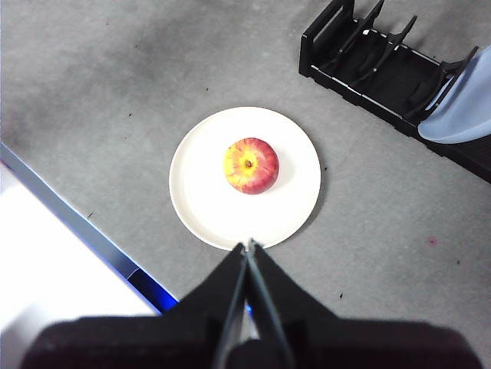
Judging by the image, how wide do you think the plate is? (in centimeters) Approx. 20.1 cm.
Tell me the width of the apple in the real world. (in centimeters) Approx. 6.8 cm.
What is the depth value of the plate? (in centimeters) Approx. 45.4 cm.
